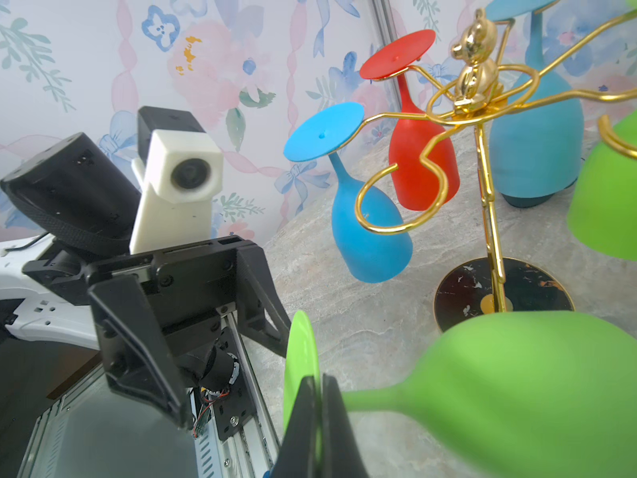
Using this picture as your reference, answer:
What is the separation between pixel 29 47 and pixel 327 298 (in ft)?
2.042

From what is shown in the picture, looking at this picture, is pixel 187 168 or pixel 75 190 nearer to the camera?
pixel 187 168

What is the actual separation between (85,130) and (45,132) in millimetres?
57

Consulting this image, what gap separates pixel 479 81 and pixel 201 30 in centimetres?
55.6

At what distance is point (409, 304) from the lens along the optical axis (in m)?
0.430

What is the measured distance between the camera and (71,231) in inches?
7.50

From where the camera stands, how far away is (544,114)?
248 millimetres

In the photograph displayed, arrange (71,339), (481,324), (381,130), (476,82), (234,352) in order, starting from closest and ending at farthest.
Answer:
(481,324) → (476,82) → (71,339) → (234,352) → (381,130)

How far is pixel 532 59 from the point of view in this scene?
0.793 feet

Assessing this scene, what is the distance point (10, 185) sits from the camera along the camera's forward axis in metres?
0.163

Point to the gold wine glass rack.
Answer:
(536, 285)

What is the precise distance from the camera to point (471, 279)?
1.271ft

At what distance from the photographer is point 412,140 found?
0.995 feet

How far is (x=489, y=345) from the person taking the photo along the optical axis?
124 millimetres

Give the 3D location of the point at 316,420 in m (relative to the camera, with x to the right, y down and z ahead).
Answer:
(-0.001, 0.046, 0.073)

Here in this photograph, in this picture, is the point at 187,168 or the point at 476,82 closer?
the point at 187,168

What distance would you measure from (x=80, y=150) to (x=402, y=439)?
41.7cm

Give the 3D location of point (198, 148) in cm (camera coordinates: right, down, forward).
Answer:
(-6.4, -4.5, 14.3)
